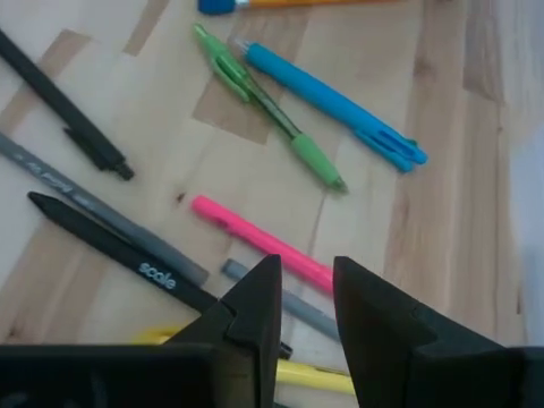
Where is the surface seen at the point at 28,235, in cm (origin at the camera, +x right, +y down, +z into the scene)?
(-11.3, 1.4, 17.0)

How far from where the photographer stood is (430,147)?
253mm

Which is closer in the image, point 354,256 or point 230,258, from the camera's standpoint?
point 230,258

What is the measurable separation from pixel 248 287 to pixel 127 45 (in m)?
0.196

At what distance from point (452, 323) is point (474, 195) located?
21.0 cm

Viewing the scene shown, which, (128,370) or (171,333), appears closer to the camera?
(128,370)

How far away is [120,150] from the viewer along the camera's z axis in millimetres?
196

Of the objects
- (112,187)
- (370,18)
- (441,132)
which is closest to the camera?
(112,187)

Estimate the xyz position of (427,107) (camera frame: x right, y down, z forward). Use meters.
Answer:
(0.113, -0.070, 0.267)

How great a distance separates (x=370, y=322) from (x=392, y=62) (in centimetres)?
24.6

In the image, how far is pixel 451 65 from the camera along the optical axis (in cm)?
29.1

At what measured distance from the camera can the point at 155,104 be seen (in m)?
0.211

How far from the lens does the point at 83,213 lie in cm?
17.9

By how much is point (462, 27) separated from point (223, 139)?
0.796 ft

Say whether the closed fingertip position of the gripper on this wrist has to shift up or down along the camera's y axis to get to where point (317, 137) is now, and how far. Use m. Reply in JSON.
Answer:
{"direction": "up", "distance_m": 0.061}

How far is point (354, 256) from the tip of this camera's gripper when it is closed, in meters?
0.106

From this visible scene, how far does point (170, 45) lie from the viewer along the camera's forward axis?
0.749 feet

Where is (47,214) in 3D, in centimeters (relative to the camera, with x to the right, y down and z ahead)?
(-10.4, 0.5, 17.1)

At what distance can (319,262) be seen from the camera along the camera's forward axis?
201 millimetres

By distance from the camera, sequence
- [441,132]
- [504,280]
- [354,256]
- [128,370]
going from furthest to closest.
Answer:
[441,132] > [504,280] > [354,256] > [128,370]

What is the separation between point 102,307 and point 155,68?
138 mm

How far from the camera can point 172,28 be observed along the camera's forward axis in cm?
23.4

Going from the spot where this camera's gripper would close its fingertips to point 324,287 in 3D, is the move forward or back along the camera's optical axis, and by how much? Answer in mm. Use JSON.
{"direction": "forward", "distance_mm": 83}

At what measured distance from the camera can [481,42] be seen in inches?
12.26

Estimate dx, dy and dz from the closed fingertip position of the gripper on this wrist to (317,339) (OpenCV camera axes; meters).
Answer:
(0.012, 0.049, 0.078)

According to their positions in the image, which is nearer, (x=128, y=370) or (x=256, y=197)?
(x=128, y=370)

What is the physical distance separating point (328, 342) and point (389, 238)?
0.072 metres
